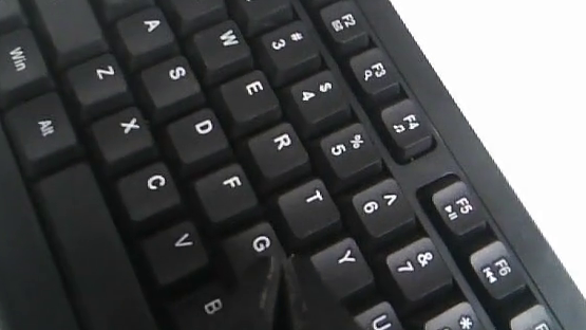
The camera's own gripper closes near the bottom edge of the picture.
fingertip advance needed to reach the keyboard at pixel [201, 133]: 4.4 centimeters
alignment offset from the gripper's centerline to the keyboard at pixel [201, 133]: 2.2 centimeters to the left and 3.3 centimeters up
